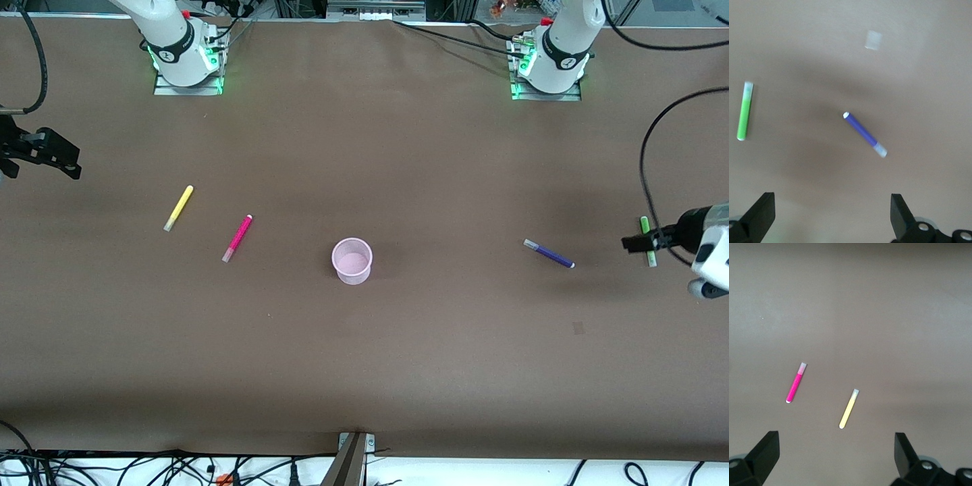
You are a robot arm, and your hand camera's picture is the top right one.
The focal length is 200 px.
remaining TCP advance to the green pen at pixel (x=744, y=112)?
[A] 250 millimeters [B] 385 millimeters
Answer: A
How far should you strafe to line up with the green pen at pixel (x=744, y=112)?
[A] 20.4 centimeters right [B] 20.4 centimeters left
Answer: B
